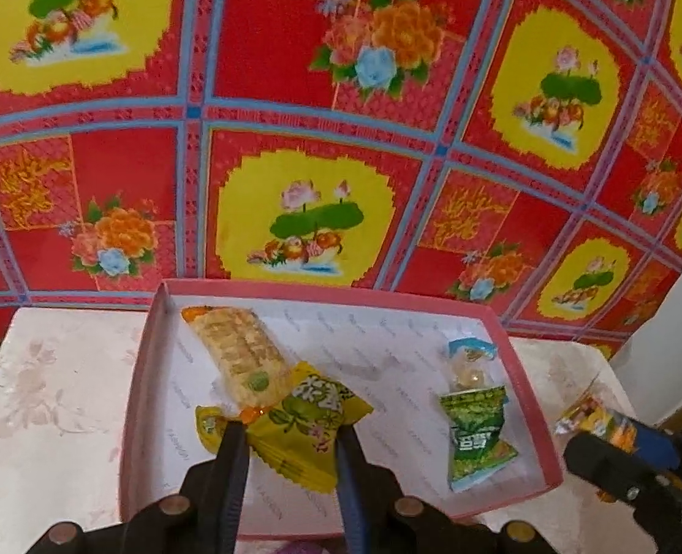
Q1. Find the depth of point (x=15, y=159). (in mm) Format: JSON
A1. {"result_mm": 156}

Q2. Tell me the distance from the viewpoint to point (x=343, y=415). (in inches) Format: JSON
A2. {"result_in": 4.5}

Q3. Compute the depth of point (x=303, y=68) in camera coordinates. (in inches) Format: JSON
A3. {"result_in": 7.0}

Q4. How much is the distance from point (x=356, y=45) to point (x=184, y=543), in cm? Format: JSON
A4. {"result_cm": 21.9}

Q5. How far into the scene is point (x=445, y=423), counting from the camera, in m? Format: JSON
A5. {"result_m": 0.254}

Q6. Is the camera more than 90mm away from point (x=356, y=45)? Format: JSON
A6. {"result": true}

